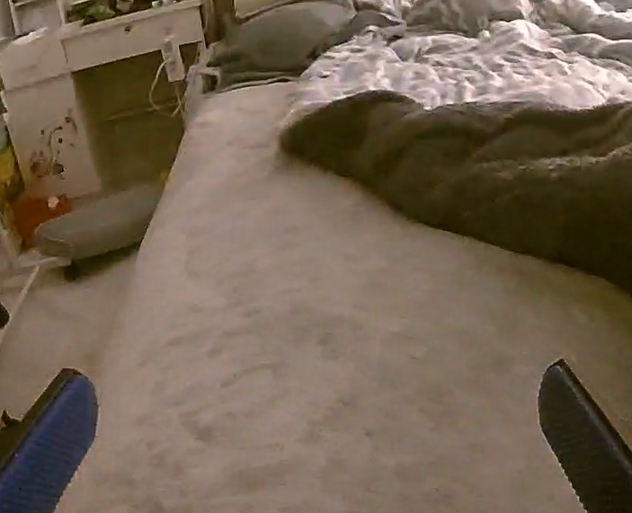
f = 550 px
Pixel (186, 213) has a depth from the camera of 69 cm.
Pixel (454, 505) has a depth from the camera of 27 cm.
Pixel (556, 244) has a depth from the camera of 43 cm.
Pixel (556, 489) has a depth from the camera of 26 cm.
